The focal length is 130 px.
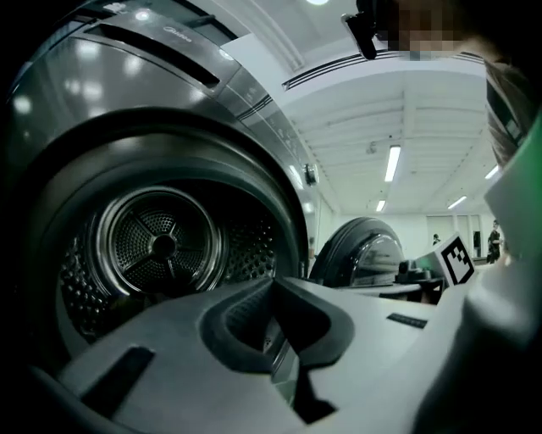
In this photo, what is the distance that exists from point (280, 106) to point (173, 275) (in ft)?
6.91

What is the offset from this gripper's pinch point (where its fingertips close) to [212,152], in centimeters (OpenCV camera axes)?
(-7.1, -12.3, 1.2)

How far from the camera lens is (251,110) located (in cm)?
14.4

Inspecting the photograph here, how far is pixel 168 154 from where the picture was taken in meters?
0.09

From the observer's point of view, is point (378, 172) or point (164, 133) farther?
point (378, 172)

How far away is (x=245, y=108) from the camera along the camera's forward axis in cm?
13.5

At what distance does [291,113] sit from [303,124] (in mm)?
502

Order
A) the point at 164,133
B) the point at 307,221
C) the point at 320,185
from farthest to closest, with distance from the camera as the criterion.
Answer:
the point at 320,185
the point at 307,221
the point at 164,133

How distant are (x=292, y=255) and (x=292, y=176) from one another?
6.82 inches

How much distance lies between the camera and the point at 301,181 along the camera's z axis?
276mm

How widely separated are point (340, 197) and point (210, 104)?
200.13 inches

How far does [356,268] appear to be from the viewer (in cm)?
27.7

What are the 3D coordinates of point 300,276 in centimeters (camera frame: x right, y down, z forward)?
(7.1, 14.9, 29.8)

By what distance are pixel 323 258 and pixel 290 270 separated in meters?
0.09

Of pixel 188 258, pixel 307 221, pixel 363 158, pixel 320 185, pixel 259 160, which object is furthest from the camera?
pixel 320 185

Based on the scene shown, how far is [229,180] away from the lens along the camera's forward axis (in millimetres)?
143

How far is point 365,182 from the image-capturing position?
10.296 ft

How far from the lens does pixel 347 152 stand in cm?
228.0

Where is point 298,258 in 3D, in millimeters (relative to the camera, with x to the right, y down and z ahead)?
(64, 101, 296)

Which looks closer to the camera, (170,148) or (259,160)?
(170,148)

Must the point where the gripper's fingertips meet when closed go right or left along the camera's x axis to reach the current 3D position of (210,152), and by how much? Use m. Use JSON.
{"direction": "left", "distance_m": 0.073}

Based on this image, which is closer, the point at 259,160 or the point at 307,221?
the point at 259,160

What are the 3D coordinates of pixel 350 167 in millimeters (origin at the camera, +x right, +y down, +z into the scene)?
(1906, -1206, 2721)

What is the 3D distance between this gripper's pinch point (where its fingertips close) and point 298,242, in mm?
191

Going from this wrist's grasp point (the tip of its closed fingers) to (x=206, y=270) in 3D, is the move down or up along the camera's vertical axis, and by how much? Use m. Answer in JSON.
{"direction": "down", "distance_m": 0.207}

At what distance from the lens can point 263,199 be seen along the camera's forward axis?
0.647ft

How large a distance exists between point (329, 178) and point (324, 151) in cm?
113.3
